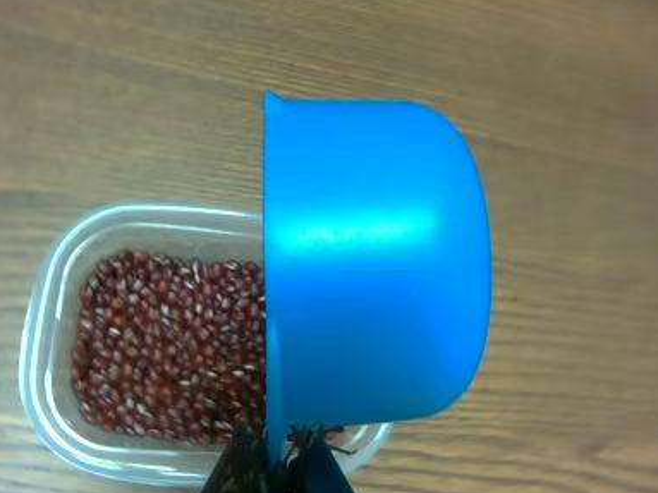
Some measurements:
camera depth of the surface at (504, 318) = 0.36 meters.
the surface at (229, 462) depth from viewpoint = 0.08 meters.
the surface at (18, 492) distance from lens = 0.25 meters.
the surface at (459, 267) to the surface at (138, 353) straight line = 0.18 meters.
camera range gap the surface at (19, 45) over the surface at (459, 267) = 0.21 meters.
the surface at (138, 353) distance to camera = 0.25 meters.
